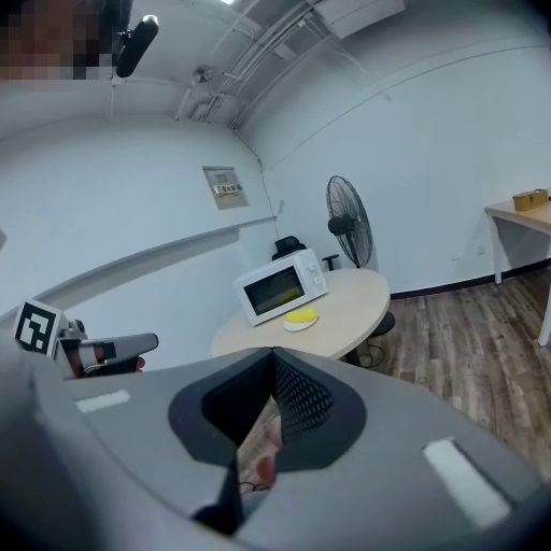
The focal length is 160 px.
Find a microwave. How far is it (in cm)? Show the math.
Pixel: (290, 282)
Edge pixels: (241, 303), (321, 269)
Apparent size = √((321 - 241)² + (303 - 269)²) = 87 px
Real size ≈ 43.3 cm
Distance = focal length · real size / apparent size = 160 · 43.3 / 87 = 79.6 cm
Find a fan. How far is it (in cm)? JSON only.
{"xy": [350, 224], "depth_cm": 124.7}
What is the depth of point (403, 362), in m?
0.908
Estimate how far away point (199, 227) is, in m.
1.423
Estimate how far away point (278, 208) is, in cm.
218.8
